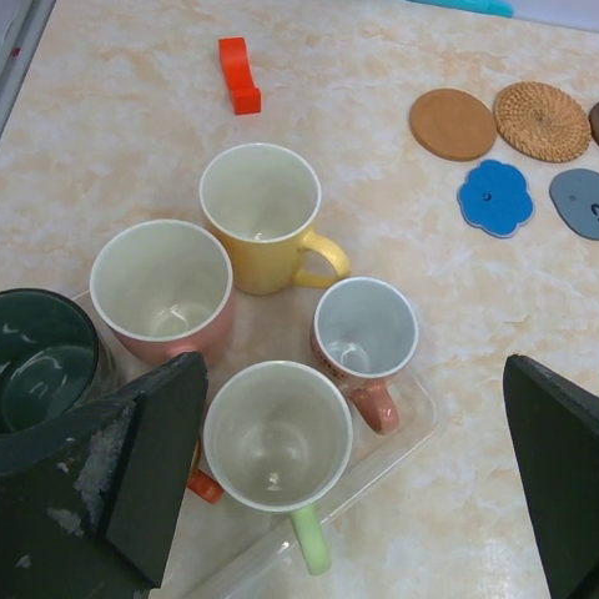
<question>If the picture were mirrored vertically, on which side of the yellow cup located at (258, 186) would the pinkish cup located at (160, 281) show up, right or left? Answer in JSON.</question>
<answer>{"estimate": "left"}</answer>
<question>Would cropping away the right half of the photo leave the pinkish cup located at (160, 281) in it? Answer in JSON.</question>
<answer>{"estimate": "yes"}</answer>
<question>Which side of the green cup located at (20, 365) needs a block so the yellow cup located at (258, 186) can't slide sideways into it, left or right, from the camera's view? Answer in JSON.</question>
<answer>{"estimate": "right"}</answer>
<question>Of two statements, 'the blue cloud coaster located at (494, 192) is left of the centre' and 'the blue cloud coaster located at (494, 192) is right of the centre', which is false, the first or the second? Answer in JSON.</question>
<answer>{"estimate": "the first"}</answer>
